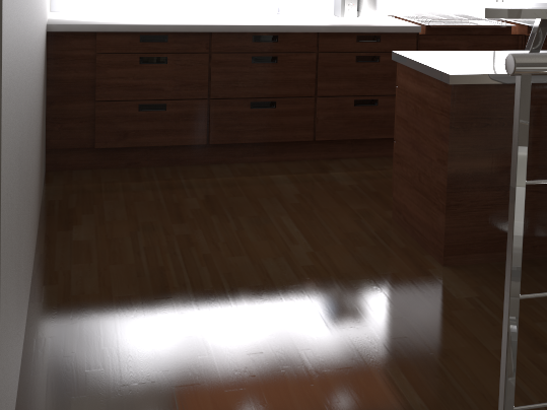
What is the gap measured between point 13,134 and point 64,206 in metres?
2.13

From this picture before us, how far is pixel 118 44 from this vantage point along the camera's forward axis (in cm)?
482

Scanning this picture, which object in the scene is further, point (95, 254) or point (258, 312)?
point (95, 254)

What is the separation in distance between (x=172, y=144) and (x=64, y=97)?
63 cm

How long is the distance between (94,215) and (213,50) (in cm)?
120

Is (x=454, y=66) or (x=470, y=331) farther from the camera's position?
(x=454, y=66)

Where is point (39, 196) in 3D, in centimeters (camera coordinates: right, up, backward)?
(-104, 5, -416)

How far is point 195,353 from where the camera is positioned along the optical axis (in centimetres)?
300

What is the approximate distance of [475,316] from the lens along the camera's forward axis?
3259mm

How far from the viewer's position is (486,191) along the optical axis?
365cm

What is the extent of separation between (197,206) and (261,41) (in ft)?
3.63

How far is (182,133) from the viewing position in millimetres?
5041

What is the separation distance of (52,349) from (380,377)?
40.5 inches

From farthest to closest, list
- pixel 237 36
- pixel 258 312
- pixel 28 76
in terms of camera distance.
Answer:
pixel 237 36
pixel 258 312
pixel 28 76

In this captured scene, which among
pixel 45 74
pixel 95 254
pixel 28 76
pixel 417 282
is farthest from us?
pixel 45 74

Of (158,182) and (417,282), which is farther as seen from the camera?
(158,182)

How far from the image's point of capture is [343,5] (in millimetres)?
5430

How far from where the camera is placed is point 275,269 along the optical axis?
367 centimetres

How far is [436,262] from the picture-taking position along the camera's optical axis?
3.75m

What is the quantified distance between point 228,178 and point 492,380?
2.36 metres

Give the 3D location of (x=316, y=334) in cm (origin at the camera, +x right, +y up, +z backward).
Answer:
(15, -42, -312)

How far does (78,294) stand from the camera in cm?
343

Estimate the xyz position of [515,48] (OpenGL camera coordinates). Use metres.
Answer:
(1.49, 0.94, -5.33)
